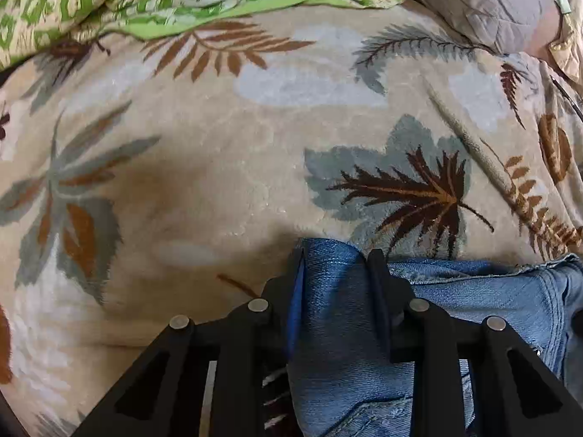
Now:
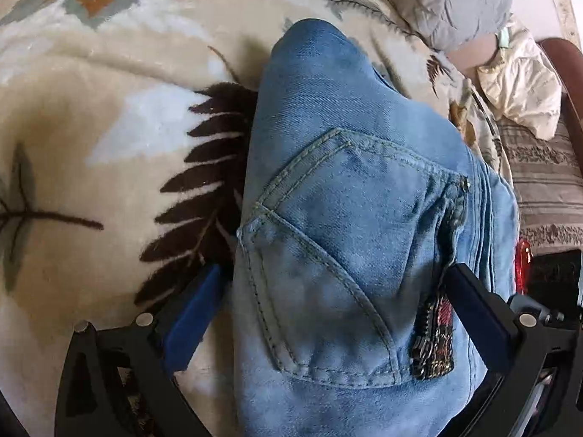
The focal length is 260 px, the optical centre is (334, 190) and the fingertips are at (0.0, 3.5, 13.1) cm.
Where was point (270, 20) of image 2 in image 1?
[284, 170]
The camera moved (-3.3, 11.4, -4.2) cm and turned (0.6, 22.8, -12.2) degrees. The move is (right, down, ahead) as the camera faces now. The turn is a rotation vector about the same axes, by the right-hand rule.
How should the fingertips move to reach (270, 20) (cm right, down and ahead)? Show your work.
Same point in image 1: (284, 170)
Lens distortion: too large to triangulate
Estimated depth ≈ 17.1 cm
Right of the camera ≈ -5.1 cm
Down from the camera ≈ -13.5 cm
From the fingertips = (right, down, depth) - fingertips = (-5.1, -13.5, 17.1) - (0.0, 3.5, 13.1) = (-5.1, -17.0, 4.0) cm
Between the fingers? no
